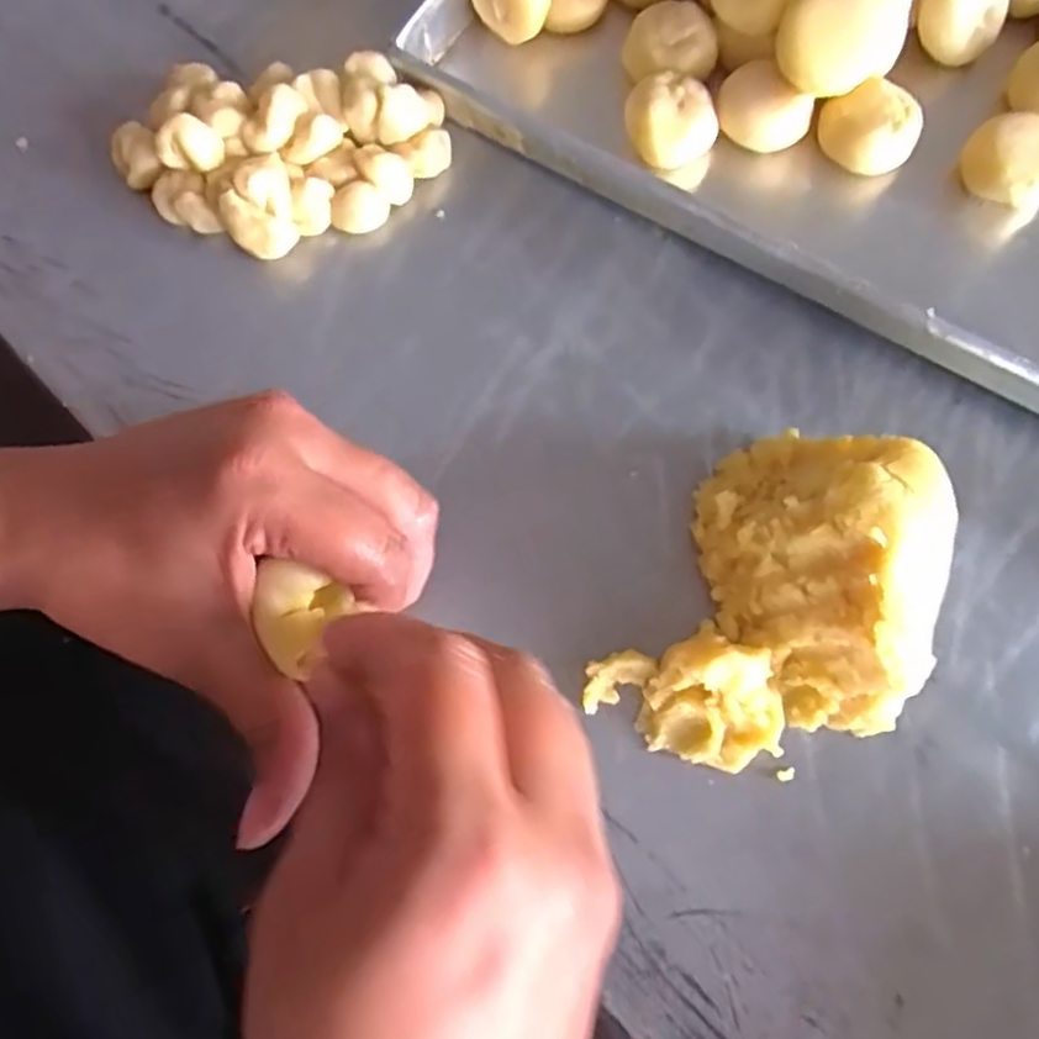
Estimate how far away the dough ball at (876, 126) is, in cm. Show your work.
Opposite edges: (817, 125), (923, 125)
Actual size ~ 4.4 cm
Size in pixels = 923 - 817 = 106 px
Focal length ~ 790 px
Distance = focal length * actual size / size in pixels = 790 * 4.4 / 106 = 32.8 cm
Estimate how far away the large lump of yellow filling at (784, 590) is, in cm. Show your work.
Opposite edges: (586, 667), (933, 667)
Actual size ~ 11.3 cm
Size in pixels = 933 - 586 = 347 px
Distance = focal length * actual size / size in pixels = 790 * 11.3 / 347 = 25.7 cm
